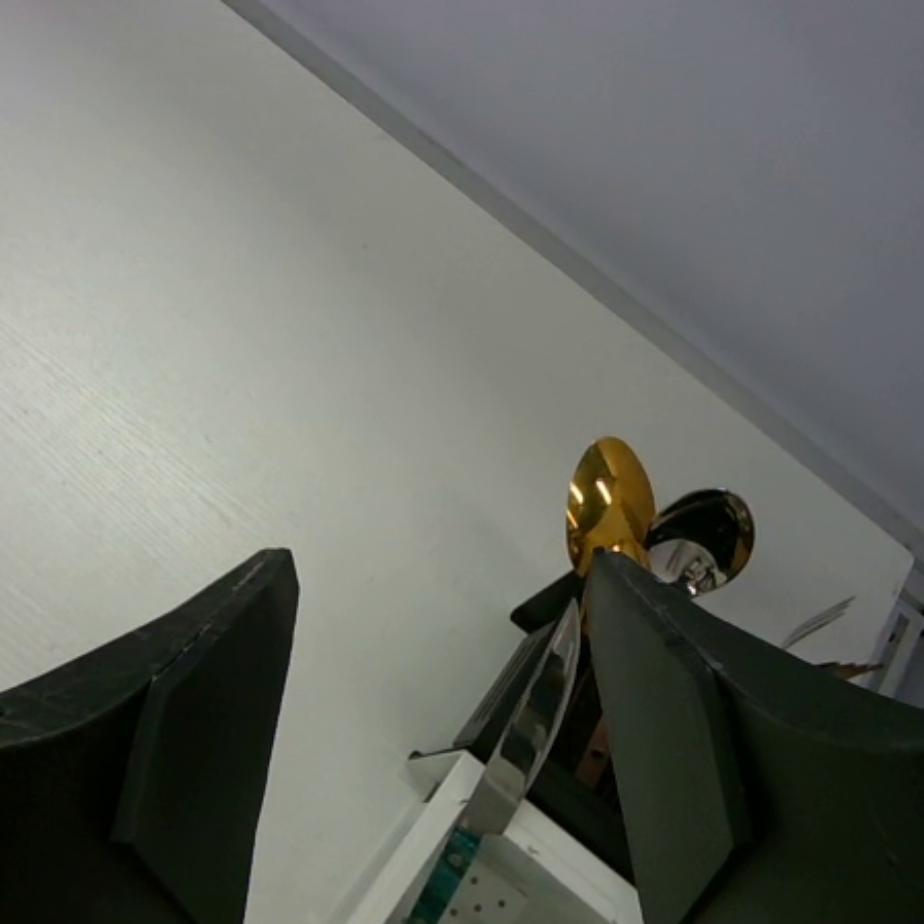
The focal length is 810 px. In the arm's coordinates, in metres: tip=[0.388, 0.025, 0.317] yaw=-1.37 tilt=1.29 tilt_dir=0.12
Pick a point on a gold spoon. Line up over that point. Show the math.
Gold spoon: at (610, 503)
Going straight down, the gripper lands at: (287, 733)
Offset right in the image ≈ 0.114 m
Offset up in the image ≈ 0.080 m
Image right, in the arm's axes = (cos(yaw), sin(yaw)) = (cos(-1.37), sin(-1.37)) = (0.199, -0.980)
Image up, in the arm's axes = (-sin(yaw), cos(yaw)) = (0.980, 0.199)
Move = offset right × image right + offset up × image up = 0.114 × (0.199, -0.980) + 0.080 × (0.980, 0.199) = (0.101, -0.096) m
New position = tip + move = (0.388, 0.025) + (0.101, -0.096) = (0.489, -0.071) m
Length of the move = √(0.101² + (-0.096)²) = 0.139 m
Lined up before moving (within 0.02 m)? 0.139 ≥ 0.02, so no
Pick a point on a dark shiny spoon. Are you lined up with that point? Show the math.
Dark shiny spoon: at (704, 536)
Going straight down, the gripper lands at: (287, 733)
Offset right in the image ≈ 0.141 m
Offset up in the image ≈ 0.059 m
Image right, in the arm's axes = (cos(yaw), sin(yaw)) = (cos(-1.37), sin(-1.37)) = (0.199, -0.980)
Image up, in the arm's axes = (-sin(yaw), cos(yaw)) = (0.980, 0.199)
Move = offset right × image right + offset up × image up = 0.141 × (0.199, -0.980) + 0.059 × (0.980, 0.199) = (0.086, -0.126) m
New position = tip + move = (0.388, 0.025) + (0.086, -0.126) = (0.474, -0.101) m
Length of the move = √(0.086² + (-0.126)²) = 0.153 m
Lined up (within 0.02 m)? 0.153 ≥ 0.02, so no
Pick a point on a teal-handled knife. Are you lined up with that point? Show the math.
Teal-handled knife: at (531, 729)
Going straight down, the gripper lands at: (287, 733)
Offset right in the image ≈ 0.075 m
Offset up in the image ≈ -0.012 m
Image right, in the arm's axes = (cos(yaw), sin(yaw)) = (cos(-1.37), sin(-1.37)) = (0.199, -0.980)
Image up, in the arm's axes = (-sin(yaw), cos(yaw)) = (0.980, 0.199)
Move = offset right × image right + offset up × image up = 0.075 × (0.199, -0.980) + (-0.012) × (0.980, 0.199) = (0.003, -0.076) m
New position = tip + move = (0.388, 0.025) + (0.003, -0.076) = (0.391, -0.051) m
Length of the move = √(0.003² + (-0.076)²) = 0.076 m
Lined up (within 0.02 m)? 0.076 ≥ 0.02, so no
